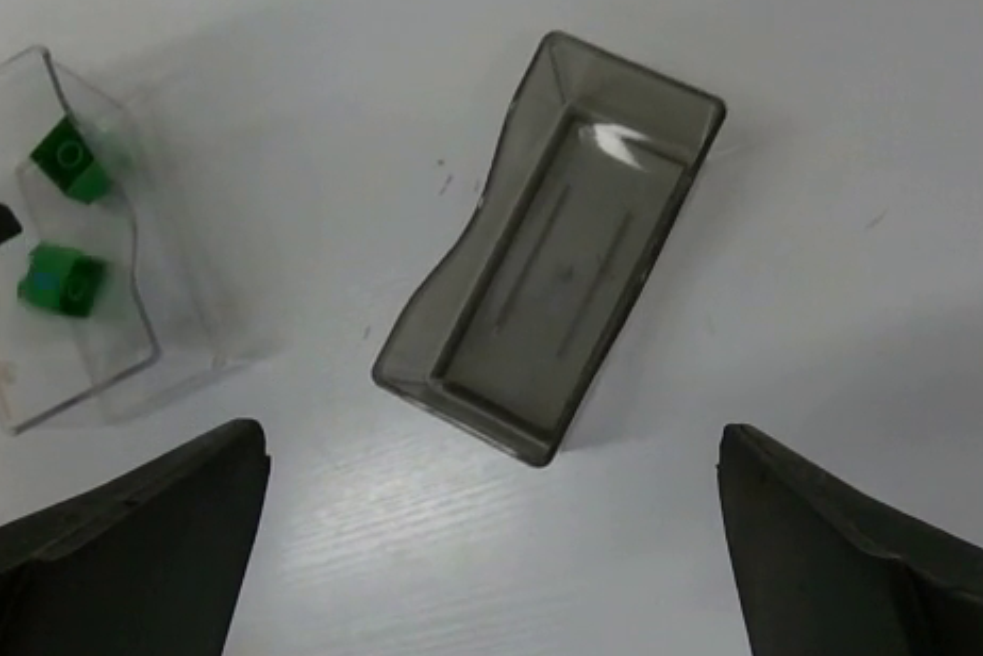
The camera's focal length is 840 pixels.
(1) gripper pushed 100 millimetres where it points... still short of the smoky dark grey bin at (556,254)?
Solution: yes
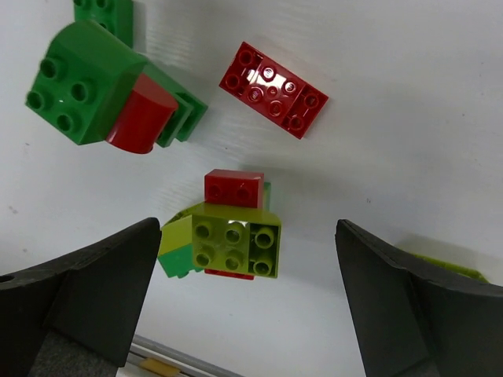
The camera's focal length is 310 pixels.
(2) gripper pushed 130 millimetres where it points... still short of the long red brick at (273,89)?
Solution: no
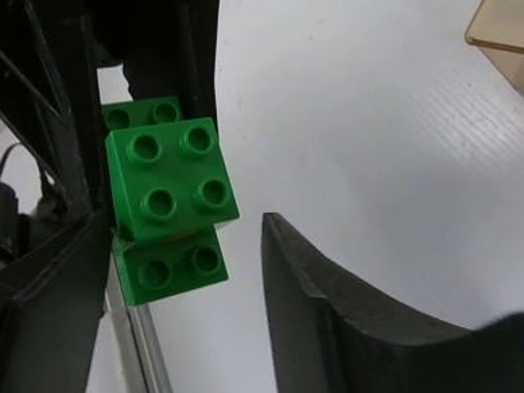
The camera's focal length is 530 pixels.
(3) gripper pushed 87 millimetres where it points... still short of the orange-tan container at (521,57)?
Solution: yes
